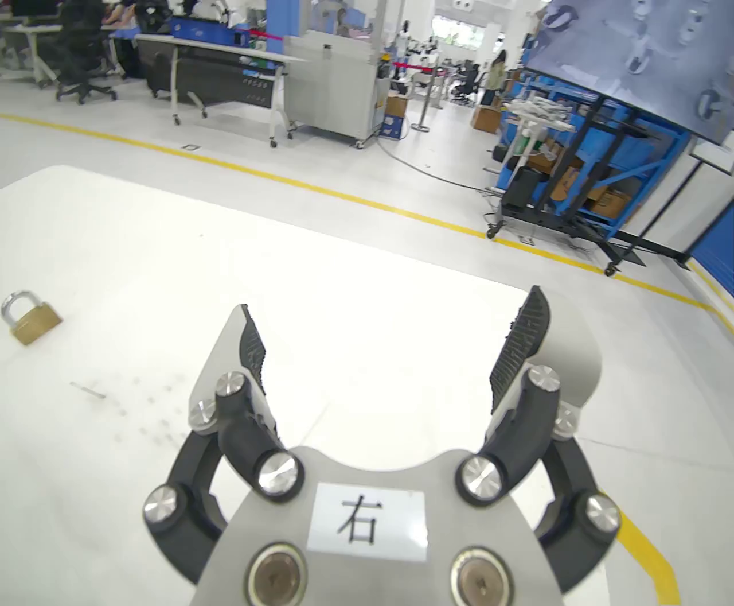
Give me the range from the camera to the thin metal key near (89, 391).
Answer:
24cm.
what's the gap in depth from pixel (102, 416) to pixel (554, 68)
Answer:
126cm.
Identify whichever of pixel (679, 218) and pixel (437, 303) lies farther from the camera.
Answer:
Pixel (679, 218).
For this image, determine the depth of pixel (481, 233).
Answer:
208cm.
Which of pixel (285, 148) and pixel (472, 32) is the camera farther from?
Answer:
Pixel (472, 32).
